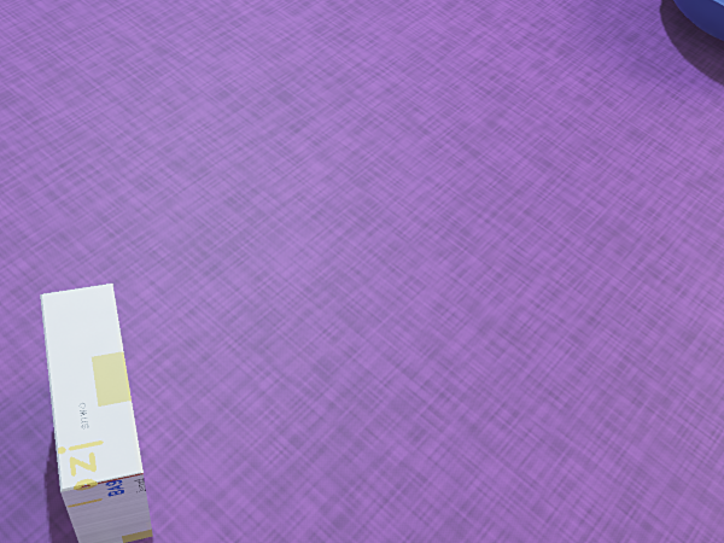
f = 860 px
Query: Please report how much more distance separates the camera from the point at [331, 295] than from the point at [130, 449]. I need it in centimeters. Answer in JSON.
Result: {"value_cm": 13.6}
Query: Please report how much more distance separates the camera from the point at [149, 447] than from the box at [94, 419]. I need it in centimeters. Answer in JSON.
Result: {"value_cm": 6.7}
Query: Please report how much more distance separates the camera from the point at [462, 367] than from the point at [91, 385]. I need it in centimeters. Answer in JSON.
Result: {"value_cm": 10.7}
